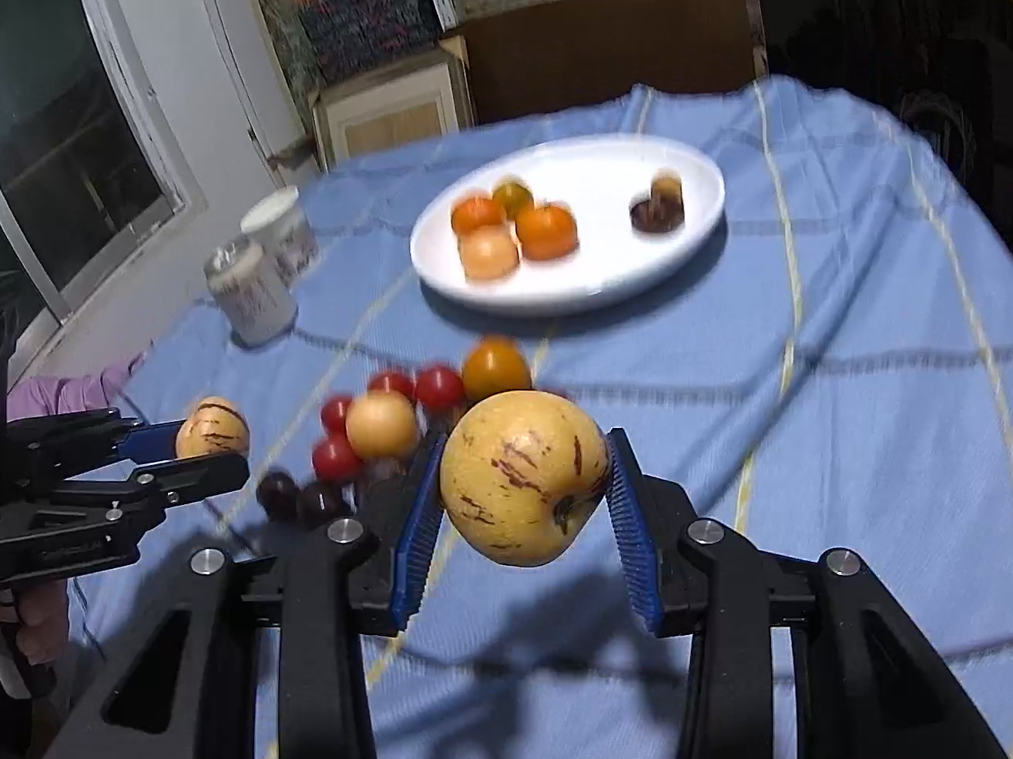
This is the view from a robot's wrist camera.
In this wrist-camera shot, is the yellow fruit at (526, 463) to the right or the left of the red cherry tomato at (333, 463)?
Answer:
Right.
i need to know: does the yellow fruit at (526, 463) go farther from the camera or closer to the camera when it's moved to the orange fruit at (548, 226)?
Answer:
Farther.
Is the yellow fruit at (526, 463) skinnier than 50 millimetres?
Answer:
Yes.
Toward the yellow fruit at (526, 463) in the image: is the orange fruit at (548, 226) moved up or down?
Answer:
Down.
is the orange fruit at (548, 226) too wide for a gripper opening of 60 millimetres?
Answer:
No.
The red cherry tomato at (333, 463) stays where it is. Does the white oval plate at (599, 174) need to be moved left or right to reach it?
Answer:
Left.
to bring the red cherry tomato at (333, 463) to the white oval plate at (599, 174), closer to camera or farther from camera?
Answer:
Farther.
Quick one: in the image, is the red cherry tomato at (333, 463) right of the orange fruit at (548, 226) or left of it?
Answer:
Left.
